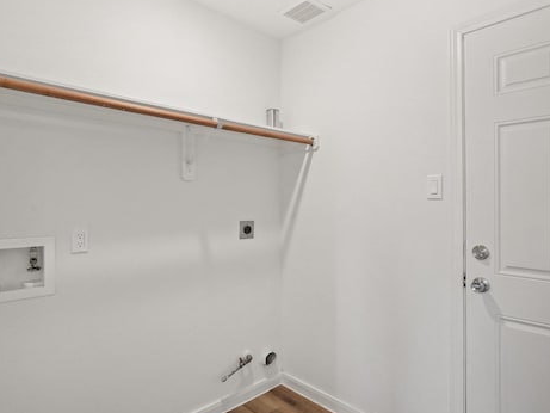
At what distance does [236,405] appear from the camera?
7.19 ft

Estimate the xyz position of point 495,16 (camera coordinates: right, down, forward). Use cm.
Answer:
(94, -81, 146)

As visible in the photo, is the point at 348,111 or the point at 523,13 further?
the point at 348,111

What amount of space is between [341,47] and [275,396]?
2.25 meters

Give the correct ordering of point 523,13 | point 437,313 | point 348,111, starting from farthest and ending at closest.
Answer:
point 348,111, point 437,313, point 523,13

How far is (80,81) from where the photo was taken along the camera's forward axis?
1595mm

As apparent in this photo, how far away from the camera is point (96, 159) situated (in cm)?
163

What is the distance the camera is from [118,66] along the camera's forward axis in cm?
170

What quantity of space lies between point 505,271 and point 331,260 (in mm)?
922

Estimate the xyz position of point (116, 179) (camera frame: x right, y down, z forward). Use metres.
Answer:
(-0.77, -0.13, 1.69)

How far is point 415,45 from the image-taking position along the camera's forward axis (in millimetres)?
1727

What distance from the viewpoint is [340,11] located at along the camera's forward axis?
2.05 m

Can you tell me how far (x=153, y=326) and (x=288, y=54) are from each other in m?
1.92

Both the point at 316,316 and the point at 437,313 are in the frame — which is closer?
the point at 437,313

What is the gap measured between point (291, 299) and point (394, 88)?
1.47 meters

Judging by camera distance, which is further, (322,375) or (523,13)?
(322,375)

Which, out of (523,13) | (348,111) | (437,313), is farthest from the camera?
(348,111)

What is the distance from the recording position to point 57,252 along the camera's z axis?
1522mm

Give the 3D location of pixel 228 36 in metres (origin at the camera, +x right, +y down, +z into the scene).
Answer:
(-0.29, -1.06, 2.15)

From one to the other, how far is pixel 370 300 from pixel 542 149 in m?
1.08

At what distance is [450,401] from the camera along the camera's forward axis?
163 cm

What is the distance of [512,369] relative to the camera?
4.80ft

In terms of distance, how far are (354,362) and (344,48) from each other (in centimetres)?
184
